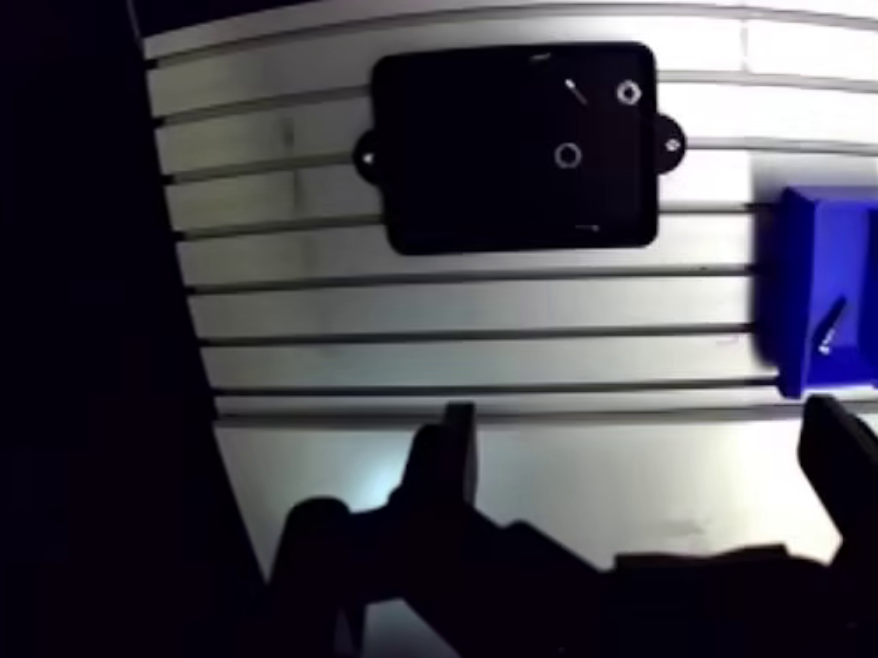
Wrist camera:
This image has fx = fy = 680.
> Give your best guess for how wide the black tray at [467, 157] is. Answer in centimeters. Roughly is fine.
Close to 15 centimeters.
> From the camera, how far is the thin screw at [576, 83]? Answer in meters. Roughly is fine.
Roughly 0.45 meters from the viewpoint.
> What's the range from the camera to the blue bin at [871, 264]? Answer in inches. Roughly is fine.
The camera is 20 inches from the blue bin at [871, 264].
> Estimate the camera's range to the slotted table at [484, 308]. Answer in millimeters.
The depth is 532 millimeters.
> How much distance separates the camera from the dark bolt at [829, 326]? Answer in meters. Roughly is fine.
That's 0.52 meters.
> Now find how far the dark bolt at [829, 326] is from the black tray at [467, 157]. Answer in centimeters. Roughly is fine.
About 32 centimeters apart.
